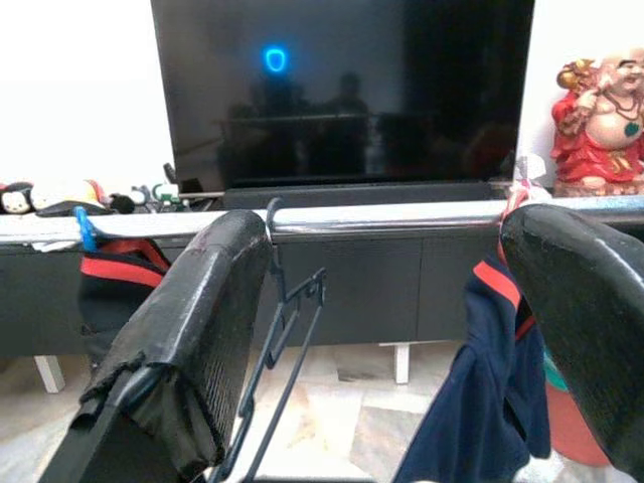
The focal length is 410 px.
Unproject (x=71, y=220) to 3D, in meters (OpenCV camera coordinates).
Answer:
(-0.240, -0.016, 0.383)

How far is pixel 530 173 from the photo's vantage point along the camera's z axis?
3.898 ft

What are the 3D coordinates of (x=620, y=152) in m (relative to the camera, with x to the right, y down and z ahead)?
(0.882, -0.252, 1.176)

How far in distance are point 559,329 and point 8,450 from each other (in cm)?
147.6

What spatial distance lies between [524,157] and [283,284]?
1120 millimetres

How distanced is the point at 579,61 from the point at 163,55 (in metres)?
1.206

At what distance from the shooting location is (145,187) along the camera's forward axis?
1337 millimetres

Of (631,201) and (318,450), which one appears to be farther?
(318,450)

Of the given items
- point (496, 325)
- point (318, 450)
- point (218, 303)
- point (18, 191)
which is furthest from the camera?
point (18, 191)

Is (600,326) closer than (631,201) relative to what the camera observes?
Yes

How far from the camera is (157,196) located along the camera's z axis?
4.254 feet

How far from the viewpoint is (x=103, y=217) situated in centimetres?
35.9

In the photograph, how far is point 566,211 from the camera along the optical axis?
8.5cm

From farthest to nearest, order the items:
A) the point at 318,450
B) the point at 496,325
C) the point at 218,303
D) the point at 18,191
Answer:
the point at 18,191, the point at 318,450, the point at 496,325, the point at 218,303

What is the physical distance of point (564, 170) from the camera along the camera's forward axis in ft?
4.029

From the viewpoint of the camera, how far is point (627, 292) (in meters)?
0.063

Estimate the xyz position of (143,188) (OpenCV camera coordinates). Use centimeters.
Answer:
(-59.5, -16.2, 133.1)

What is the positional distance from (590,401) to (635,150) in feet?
4.740

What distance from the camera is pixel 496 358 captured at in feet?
1.076

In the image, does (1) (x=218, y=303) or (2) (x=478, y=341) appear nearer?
(1) (x=218, y=303)

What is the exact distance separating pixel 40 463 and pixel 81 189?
0.776 metres

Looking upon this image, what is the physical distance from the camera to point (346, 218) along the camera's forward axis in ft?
1.226
